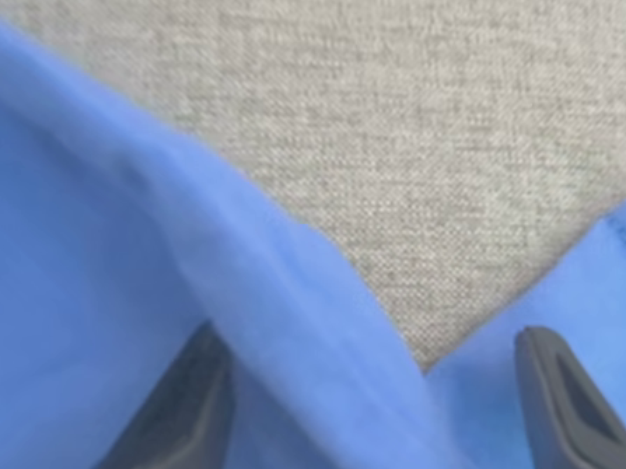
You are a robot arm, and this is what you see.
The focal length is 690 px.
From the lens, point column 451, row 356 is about 11.2 cm away.
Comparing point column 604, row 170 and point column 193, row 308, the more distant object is point column 604, row 170.
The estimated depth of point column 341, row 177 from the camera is 11.3 cm.
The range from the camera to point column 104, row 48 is 11.3 cm.
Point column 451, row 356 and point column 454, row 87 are 4.6 cm apart.
